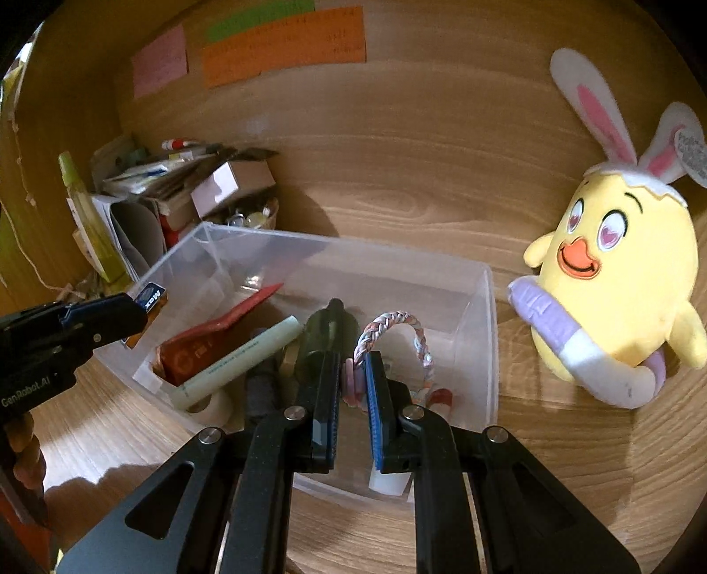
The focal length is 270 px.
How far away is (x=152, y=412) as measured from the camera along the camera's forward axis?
0.18m

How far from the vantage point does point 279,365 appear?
0.602ft

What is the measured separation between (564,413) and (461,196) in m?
0.23

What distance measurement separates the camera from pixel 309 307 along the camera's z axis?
25.7 cm

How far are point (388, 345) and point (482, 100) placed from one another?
0.769 feet

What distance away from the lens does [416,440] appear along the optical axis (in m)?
0.07

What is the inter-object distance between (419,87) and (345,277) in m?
0.19

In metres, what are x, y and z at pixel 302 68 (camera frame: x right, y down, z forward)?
(-0.047, -0.227, 0.205)

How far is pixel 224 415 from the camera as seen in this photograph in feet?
0.55

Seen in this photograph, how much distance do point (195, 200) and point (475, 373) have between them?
0.32 metres

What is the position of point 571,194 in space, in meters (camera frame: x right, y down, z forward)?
(0.222, -0.098, 0.191)

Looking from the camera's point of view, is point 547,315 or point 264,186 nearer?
point 547,315

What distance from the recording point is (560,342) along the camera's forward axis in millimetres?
127

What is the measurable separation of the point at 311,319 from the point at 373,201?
0.534 feet

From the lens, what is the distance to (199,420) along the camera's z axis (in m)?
0.15

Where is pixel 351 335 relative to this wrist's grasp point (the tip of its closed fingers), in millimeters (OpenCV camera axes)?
(1, -7, 56)

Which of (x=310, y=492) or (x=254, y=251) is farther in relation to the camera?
(x=254, y=251)

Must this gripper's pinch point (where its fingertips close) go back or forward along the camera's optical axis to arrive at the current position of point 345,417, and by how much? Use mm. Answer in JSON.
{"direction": "forward", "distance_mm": 49}

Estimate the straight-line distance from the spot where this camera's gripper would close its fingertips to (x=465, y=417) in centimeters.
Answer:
7.5

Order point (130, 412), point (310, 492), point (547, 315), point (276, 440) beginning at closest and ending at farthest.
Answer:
point (276, 440)
point (310, 492)
point (547, 315)
point (130, 412)

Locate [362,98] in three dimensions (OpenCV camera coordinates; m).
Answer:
(0.013, -0.187, 0.214)

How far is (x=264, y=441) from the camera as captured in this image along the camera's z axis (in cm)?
6.3

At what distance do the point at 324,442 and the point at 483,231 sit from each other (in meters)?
0.27

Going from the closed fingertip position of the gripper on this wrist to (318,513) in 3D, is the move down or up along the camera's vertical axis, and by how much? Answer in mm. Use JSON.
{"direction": "down", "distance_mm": 102}

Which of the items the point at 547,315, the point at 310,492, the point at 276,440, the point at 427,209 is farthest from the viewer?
the point at 427,209

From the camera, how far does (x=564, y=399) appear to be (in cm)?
16.4

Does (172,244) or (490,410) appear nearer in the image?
(490,410)
